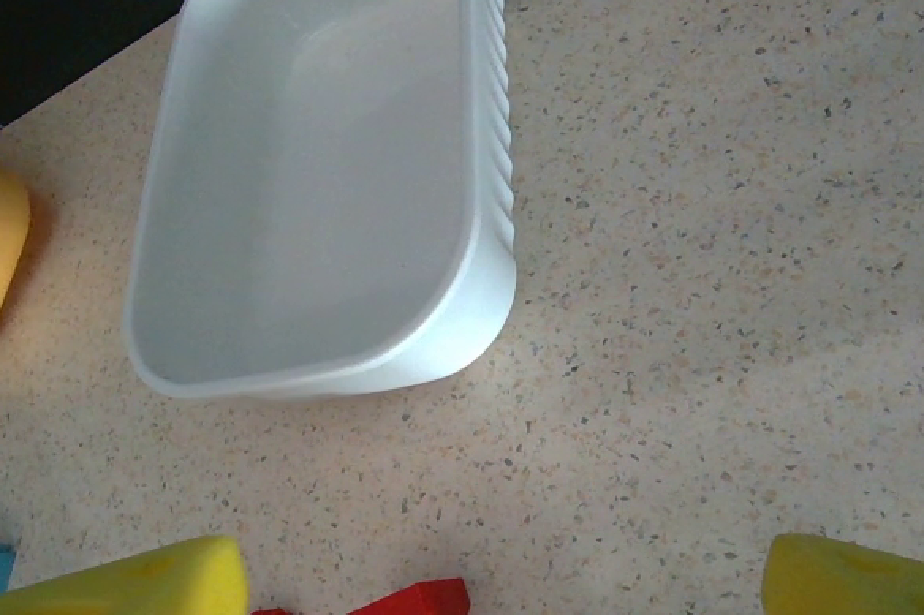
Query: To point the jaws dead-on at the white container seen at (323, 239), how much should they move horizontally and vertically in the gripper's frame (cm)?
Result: Shift 8.6 cm left and 2.0 cm down.
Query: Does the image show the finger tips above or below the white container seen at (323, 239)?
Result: The finger tips appear below the white container seen at (323, 239) in the image.
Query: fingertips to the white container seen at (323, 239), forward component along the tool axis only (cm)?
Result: 22.8 cm more.
